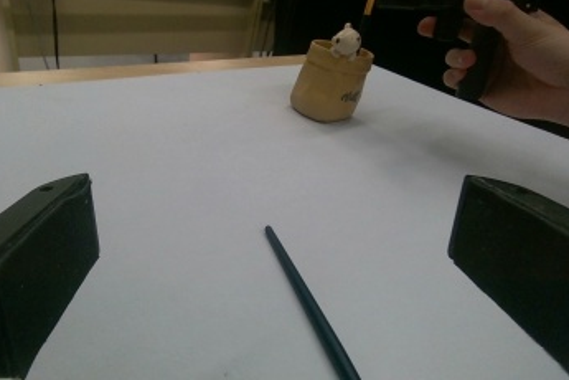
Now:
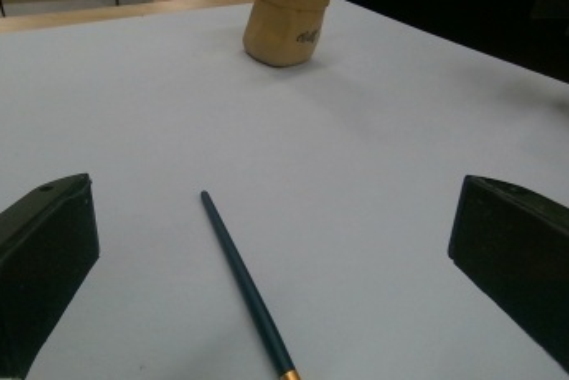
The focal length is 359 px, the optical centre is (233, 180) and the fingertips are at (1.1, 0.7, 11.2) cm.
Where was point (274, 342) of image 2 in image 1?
[334, 346]
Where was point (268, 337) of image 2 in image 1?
[328, 341]
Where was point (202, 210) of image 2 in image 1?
[263, 242]
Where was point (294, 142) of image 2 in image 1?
[342, 188]
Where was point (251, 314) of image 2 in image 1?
[312, 324]
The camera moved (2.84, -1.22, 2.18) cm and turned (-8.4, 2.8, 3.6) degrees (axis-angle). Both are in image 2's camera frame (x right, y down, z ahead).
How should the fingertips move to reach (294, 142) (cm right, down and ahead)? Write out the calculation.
Match in image 1: (342, 188)
Lens distortion: small
With the camera's turn undone = (342, 188) rotated by (8.4, -2.8, -3.6) degrees = (323, 129)
Shift in x = 323 - 294 = 29 px
Pixels from centre = 323 - 233 = 90 px
Depth = (focal length * move right - pixels from centre * move ahead) / shift = (359 * 2.84 - 90 * 2.18) / 29 = (1019.56 - 196.2) / 29 = 823.36 / 29 = 28.4 cm
Right of the camera = (x - centre x) * depth / focal length = (294 - 233) * 28.4 / 359 = 4.8 cm
Down from the camera = (y - centre y) * depth / focal length = (142 - 180) * 28.4 / 359 = -3.0 cm
Offset = (right, down, depth) - fingertips = (4.8, -3.0, 28.4) - (1.1, 0.7, 11.2) = (3.7, -3.7, 17.2) cm
Between the fingers? no
